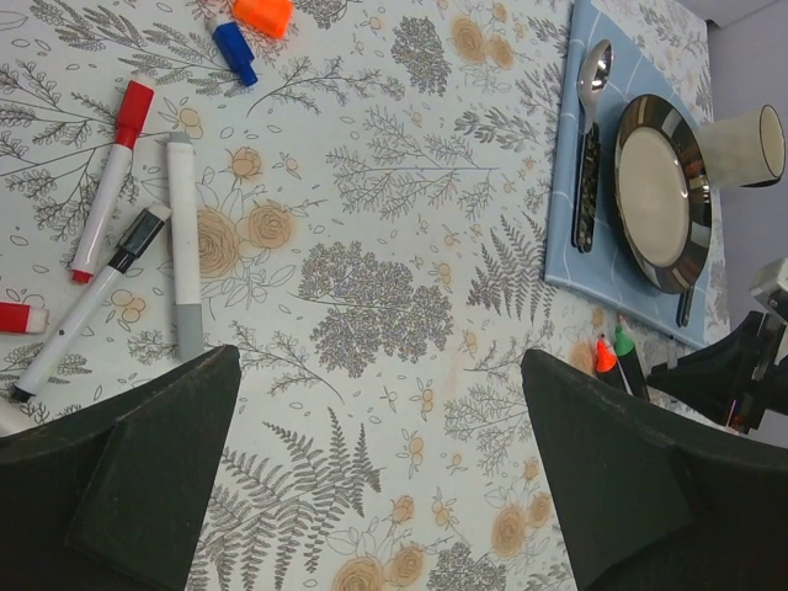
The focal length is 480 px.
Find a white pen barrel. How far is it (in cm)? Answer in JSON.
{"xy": [105, 202], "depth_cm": 23.5}
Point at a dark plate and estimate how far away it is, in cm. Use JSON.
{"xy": [674, 273], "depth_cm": 54.6}
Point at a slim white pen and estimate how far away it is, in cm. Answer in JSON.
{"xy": [132, 113], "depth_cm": 24.1}
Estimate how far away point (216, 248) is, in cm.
27.3
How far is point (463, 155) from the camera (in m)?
0.39
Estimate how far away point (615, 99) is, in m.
0.52
